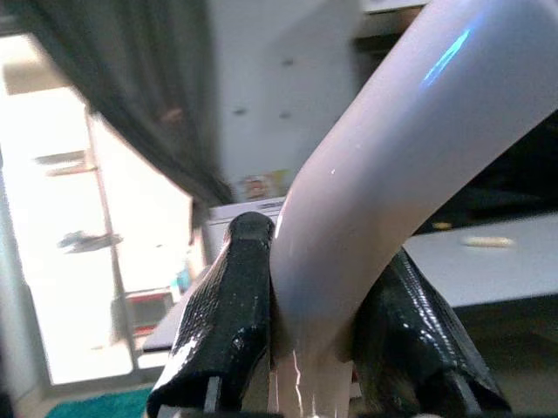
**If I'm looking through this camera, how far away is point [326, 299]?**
About 63 millimeters

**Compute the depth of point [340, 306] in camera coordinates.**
About 64 millimeters

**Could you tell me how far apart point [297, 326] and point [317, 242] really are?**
About 19 millimeters

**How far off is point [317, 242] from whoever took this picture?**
About 59 millimeters

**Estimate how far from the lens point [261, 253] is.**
About 68 millimeters

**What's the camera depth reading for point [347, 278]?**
About 61 millimeters

